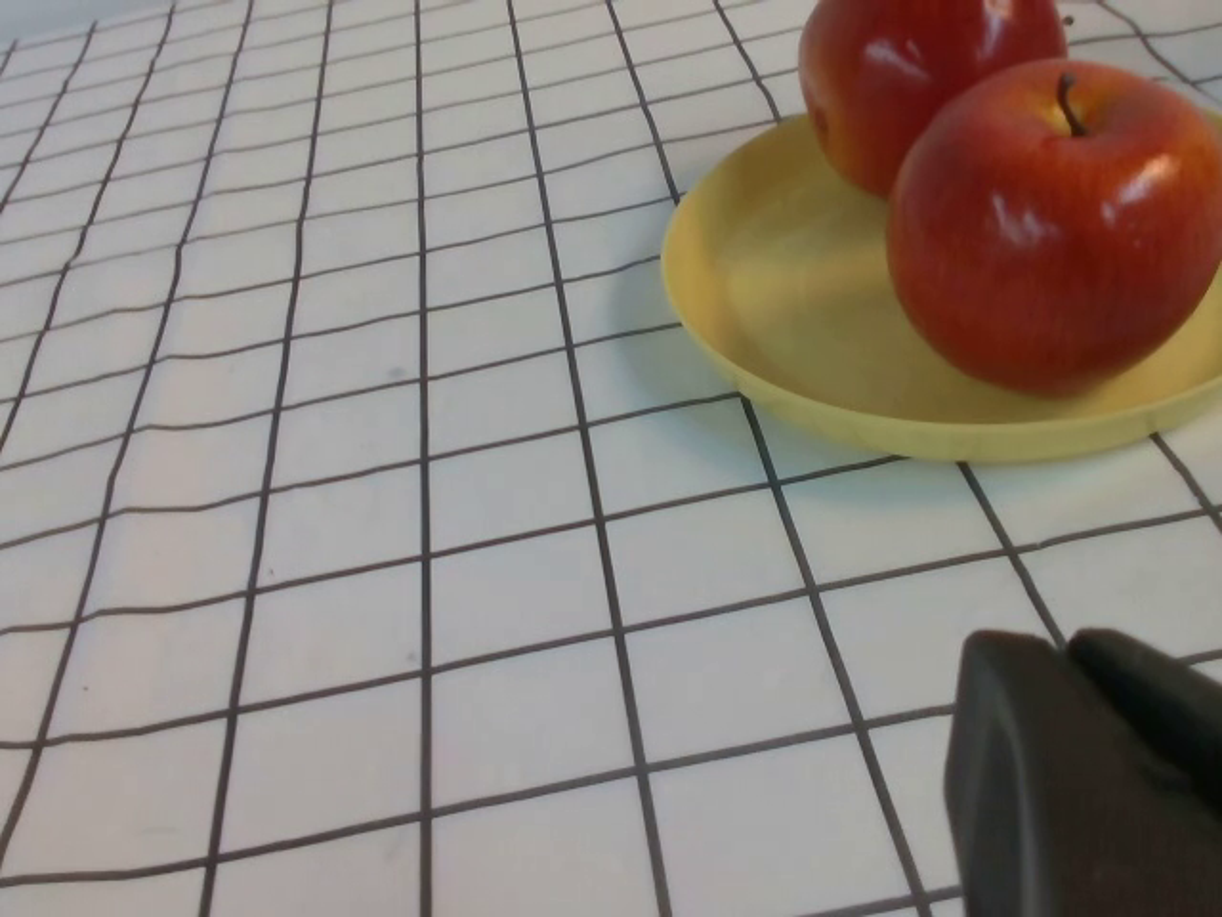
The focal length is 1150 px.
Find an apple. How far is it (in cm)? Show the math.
Position in the image: (1054, 224)
Endpoints: (1053, 62), (1053, 394)
Apparent span = 394 − 62 = 332 px
Real span ≈ 8.0 cm
Distance from the camera = focal length × real span ÷ apparent span = 1150 × 8.0 ÷ 332 = 27.7 cm
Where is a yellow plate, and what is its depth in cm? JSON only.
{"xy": [774, 253], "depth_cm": 37.9}
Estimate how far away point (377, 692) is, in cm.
28.1
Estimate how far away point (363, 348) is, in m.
0.39
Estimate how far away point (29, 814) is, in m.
0.27
